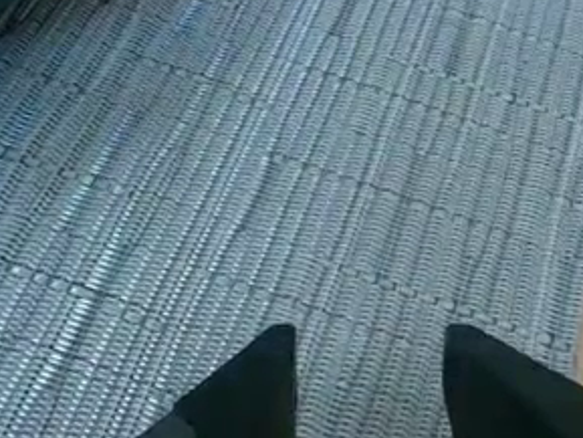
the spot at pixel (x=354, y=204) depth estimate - 5.8 inches
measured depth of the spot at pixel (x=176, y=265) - 5.4 inches
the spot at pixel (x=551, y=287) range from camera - 5.7 inches
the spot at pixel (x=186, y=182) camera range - 5.8 inches
